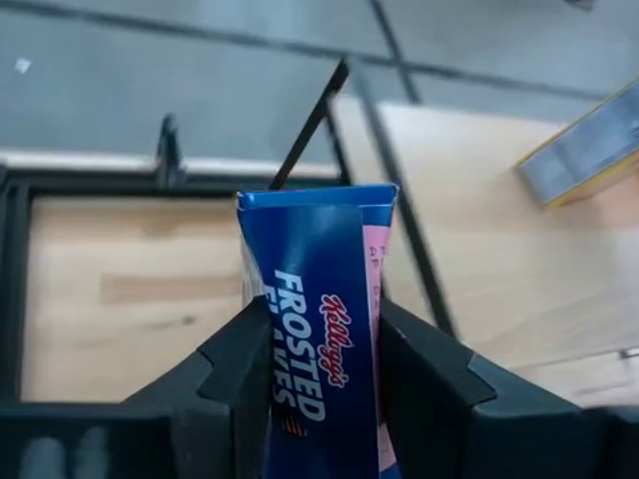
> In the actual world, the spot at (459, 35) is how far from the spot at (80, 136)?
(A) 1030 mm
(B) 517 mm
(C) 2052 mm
(C) 2052 mm
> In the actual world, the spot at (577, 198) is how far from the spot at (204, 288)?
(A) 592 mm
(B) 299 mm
(B) 299 mm
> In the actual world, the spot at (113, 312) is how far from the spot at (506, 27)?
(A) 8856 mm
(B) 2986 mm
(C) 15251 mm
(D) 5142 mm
(B) 2986 mm
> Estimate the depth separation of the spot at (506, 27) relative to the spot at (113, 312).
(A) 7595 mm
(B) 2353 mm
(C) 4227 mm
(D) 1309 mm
(B) 2353 mm
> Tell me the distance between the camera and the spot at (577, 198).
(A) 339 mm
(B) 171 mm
(A) 339 mm
